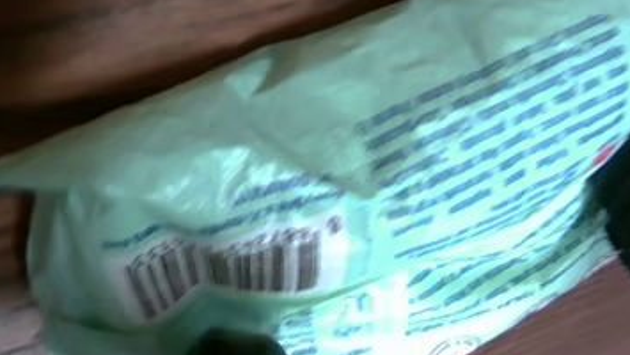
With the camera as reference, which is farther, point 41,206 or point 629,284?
point 629,284

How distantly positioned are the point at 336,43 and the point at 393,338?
2.06 inches

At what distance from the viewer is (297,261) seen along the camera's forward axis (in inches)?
2.99

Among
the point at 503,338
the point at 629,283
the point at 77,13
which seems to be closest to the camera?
the point at 77,13

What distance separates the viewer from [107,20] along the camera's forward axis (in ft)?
0.225

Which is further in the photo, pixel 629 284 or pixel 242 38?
pixel 629 284

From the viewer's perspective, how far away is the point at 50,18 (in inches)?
2.55

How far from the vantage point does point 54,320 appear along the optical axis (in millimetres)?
80

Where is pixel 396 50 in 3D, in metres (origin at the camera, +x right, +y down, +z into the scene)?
(0.010, -0.016, 0.076)

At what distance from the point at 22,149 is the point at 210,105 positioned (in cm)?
2.6

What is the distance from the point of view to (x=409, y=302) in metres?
0.097

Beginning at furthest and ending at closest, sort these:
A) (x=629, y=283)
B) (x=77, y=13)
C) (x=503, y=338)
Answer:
1. (x=629, y=283)
2. (x=503, y=338)
3. (x=77, y=13)

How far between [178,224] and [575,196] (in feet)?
0.232

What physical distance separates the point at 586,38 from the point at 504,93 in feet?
0.045

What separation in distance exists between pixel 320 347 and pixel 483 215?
0.032m

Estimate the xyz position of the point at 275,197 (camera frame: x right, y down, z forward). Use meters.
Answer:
(-0.005, 0.002, 0.070)

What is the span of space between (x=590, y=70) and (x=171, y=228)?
0.059 meters

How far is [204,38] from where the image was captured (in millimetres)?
77

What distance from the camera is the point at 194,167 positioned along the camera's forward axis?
6.7 centimetres

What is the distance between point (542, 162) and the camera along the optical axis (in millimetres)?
85

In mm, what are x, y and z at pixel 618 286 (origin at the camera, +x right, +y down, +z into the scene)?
(95, 35, 197)

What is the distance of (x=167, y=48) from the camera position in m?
0.075

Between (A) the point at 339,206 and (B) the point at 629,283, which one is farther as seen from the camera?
(B) the point at 629,283
